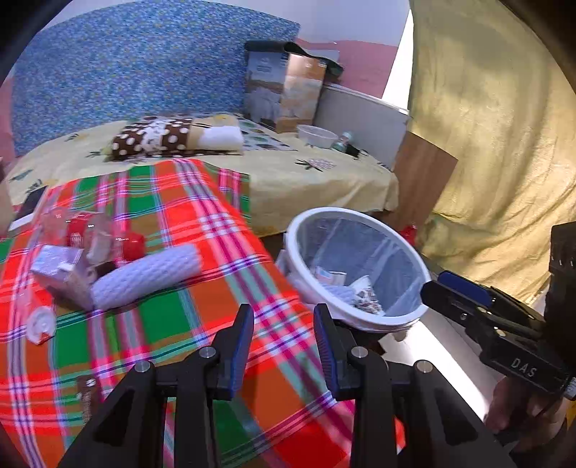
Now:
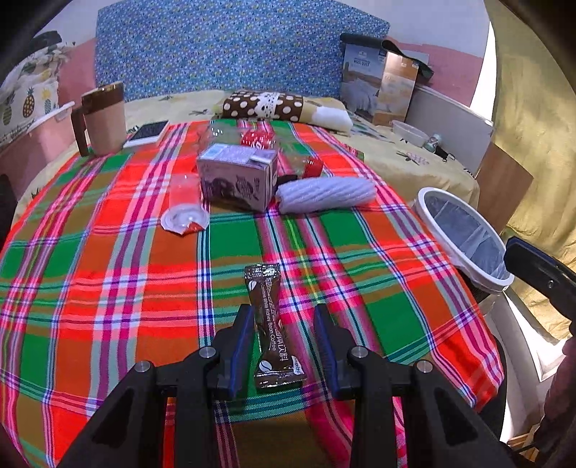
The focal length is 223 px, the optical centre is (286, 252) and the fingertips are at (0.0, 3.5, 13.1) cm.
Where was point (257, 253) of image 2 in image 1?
[85, 360]
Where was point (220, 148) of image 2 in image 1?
[44, 254]
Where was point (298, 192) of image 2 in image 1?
[107, 289]
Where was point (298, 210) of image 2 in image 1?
[117, 305]
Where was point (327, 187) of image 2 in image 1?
[136, 275]
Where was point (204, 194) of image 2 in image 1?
[52, 295]
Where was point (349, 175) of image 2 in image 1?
[191, 231]
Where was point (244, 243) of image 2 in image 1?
[77, 349]
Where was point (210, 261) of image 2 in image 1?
[56, 370]
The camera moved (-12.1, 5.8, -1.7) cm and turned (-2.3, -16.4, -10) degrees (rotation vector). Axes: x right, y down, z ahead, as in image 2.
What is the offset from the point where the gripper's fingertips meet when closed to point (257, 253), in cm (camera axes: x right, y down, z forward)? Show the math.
Same point in image 1: (85, 360)
Lens distortion: too large to triangulate
Depth by eye ≈ 17.6 cm
Right of the camera = (x - centre x) * depth / focal length = (257 - 286) * 17.6 / 223 = -2.3 cm
Down from the camera = (y - centre y) * depth / focal length = (253 - 252) * 17.6 / 223 = 0.1 cm
From the fingertips = (right, down, depth) - fingertips = (-2.3, 0.1, 17.6) - (0.0, 3.5, 13.1) = (-2.3, -3.4, 4.5) cm
Between the fingers? no
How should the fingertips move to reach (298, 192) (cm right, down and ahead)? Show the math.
Same point in image 1: (107, 289)
Lens distortion: too large to triangulate
Depth by eye ≈ 19.7 cm
Right of the camera ≈ 1.1 cm
Down from the camera ≈ -5.5 cm
From the fingertips = (right, down, depth) - fingertips = (1.1, -5.5, 19.7) - (0.0, 3.5, 13.1) = (1.1, -9.0, 6.6) cm
Between the fingers? no
